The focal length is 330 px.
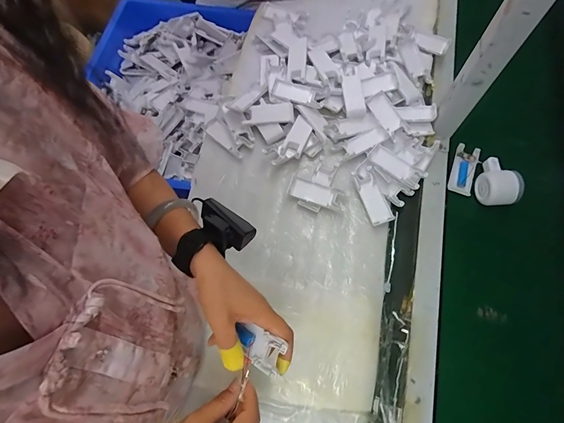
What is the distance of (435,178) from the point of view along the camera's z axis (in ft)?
1.995

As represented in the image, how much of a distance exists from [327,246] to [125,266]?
346 mm

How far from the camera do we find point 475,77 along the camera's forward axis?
0.505 m

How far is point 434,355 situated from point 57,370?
0.490 m

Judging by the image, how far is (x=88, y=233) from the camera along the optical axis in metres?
0.253

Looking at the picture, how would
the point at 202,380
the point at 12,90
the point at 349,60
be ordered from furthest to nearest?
the point at 349,60, the point at 202,380, the point at 12,90

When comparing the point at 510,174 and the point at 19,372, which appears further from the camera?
the point at 510,174

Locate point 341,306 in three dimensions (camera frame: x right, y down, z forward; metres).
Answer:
(0.092, 0.148, 0.517)

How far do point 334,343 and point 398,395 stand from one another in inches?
4.51

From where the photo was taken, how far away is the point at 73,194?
0.245 meters

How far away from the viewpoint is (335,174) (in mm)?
606

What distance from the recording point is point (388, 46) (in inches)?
27.15

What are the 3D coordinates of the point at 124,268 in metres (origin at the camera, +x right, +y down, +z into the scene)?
(-0.131, 0.048, 0.278)

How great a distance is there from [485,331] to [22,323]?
0.587 m

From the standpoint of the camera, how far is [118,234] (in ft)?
0.907

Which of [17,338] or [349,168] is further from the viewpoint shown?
[349,168]

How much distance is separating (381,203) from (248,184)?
24.0cm

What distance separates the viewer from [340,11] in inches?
29.60

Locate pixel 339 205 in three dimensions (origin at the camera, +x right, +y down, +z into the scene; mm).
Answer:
(101, -10, 581)

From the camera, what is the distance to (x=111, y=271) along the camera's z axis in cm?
26.8

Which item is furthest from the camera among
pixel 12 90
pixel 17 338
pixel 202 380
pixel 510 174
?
pixel 510 174

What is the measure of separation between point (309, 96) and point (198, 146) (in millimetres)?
289
